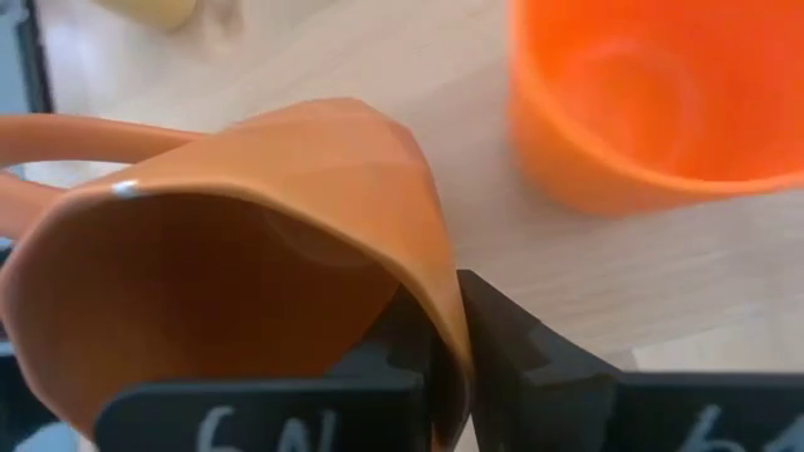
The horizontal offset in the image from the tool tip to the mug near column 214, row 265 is 0.072 meters to the left.
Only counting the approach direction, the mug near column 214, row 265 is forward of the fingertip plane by 0.024 meters.
